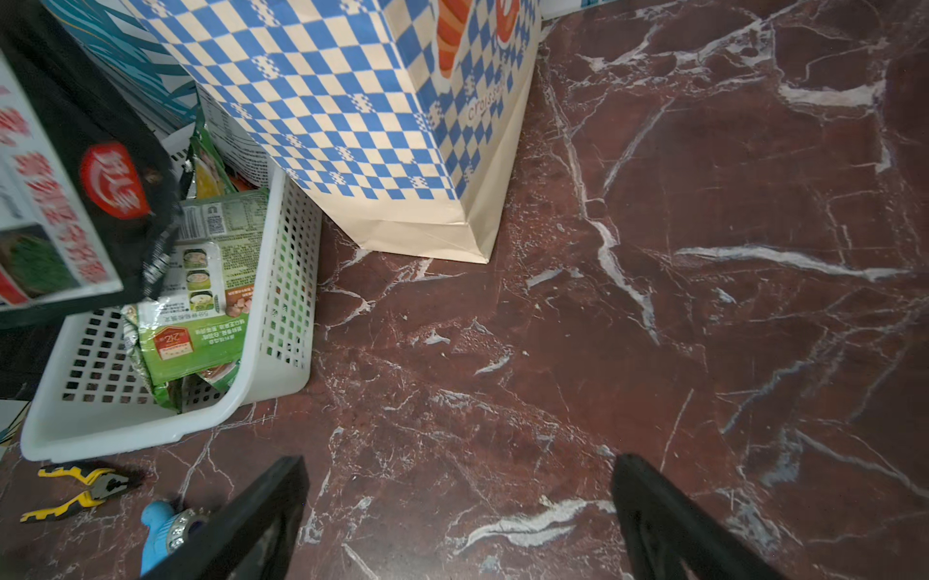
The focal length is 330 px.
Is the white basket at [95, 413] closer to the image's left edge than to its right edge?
Yes.
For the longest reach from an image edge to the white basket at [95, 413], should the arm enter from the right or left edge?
Right.
